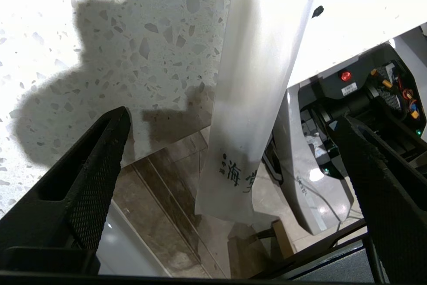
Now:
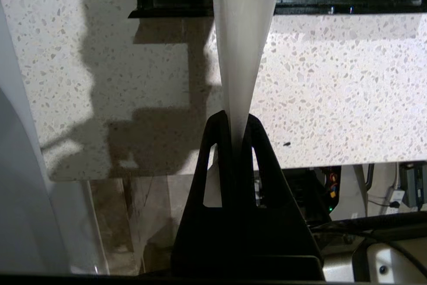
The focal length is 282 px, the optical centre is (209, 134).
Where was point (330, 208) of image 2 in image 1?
[419, 132]
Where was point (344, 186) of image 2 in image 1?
[426, 99]
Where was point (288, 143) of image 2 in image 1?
[319, 9]
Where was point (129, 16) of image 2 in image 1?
out of view
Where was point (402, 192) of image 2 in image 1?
out of view
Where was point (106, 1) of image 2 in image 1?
out of view
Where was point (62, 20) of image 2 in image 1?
out of view
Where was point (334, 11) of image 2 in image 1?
out of view
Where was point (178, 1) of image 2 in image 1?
out of view
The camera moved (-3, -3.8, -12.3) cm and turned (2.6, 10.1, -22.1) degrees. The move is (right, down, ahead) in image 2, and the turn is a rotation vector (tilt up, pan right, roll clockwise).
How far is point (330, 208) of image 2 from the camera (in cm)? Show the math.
Same point in image 1: (419, 132)
Lens distortion: small
Corrected for the turn = (419, 132) rotated by (-2.6, -10.1, 22.1) degrees = (337, 207)
Shift in x = 337 - 330 = 7 px, too small to triangulate
Depth by eye ~ 98.3 cm
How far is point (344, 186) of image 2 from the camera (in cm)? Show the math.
Same point in image 1: (426, 99)
Lens distortion: small
Corrected for the turn = (426, 99) rotated by (-2.6, -10.1, 22.1) degrees = (352, 181)
Shift in x = 352 - 344 = 8 px, too small to triangulate
Depth by eye ~ 96.7 cm
